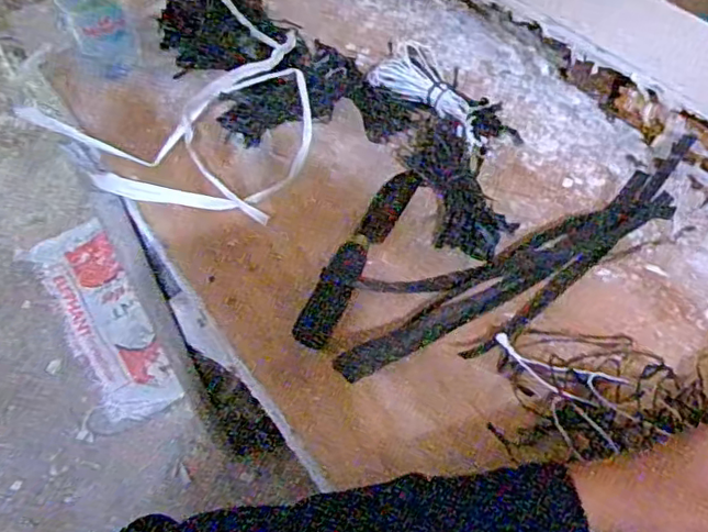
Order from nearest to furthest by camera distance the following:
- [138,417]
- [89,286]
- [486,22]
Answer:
1. [486,22]
2. [138,417]
3. [89,286]

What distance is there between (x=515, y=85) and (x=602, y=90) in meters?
0.088

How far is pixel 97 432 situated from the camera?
4.055 feet

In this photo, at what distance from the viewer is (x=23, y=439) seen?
123.9 centimetres

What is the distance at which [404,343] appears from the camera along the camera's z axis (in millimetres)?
476

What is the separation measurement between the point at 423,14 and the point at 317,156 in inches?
10.71

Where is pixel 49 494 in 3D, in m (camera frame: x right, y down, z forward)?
(-0.572, 0.429, 1.184)

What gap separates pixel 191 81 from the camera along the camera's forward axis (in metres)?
0.682

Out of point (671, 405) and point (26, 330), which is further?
point (26, 330)

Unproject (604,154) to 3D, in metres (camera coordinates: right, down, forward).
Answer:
(0.244, -0.109, 0.605)

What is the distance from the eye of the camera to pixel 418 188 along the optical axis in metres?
0.568

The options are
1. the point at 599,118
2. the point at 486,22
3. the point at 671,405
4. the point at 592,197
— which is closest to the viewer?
the point at 671,405

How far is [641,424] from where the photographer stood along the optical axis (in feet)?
1.395

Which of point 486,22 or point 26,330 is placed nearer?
point 486,22

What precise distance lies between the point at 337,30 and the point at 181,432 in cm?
84.8

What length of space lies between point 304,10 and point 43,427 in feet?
3.209

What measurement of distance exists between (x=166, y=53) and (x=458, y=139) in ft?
1.146

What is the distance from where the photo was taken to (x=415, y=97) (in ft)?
2.028

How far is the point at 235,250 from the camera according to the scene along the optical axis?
1.814 ft

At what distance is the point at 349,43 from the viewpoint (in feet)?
2.338

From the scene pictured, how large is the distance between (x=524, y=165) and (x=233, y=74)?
291 millimetres

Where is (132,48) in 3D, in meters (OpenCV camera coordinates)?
(-0.237, -0.232, 0.672)

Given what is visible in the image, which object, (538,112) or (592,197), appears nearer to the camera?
(592,197)
